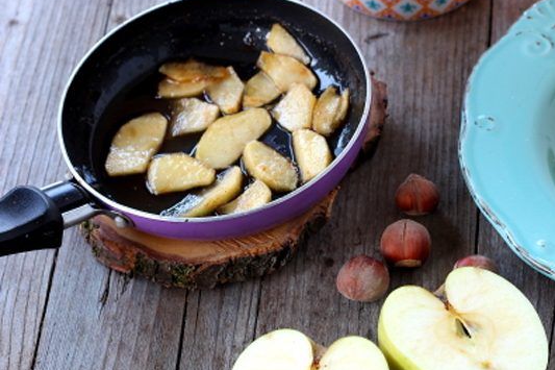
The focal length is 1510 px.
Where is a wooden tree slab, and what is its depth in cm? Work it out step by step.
Position in the image: (223, 251)
Opposite edges: (115, 270), (373, 151)
Size in pixels = sqrt((373 - 115)^2 + (270 - 151)^2) = 284 px
Physical size ≈ 13.4 cm
Distance from the camera = focal length * physical size / size in pixels = 1510 * 13.4 / 284 = 71.2 cm
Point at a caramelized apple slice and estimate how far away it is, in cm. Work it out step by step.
Position in the image: (231, 137)
Opposite edges: (199, 159), (266, 112)
Size in pixels = sqrt((266 - 199)^2 + (159 - 112)^2) = 82 px
Physical size ≈ 4.0 cm
Distance from the camera = focal length * physical size / size in pixels = 1510 * 4.0 / 82 = 73.7 cm
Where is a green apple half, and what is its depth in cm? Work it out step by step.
Position in the image: (465, 344)
Opposite edges: (378, 321), (545, 365)
Size in pixels = sqrt((545 - 378)^2 + (365 - 321)^2) = 173 px
Physical size ≈ 7.3 cm
Distance from the camera = focal length * physical size / size in pixels = 1510 * 7.3 / 173 = 63.7 cm
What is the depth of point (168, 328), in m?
0.708
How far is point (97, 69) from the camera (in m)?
0.738
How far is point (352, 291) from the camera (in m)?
0.707
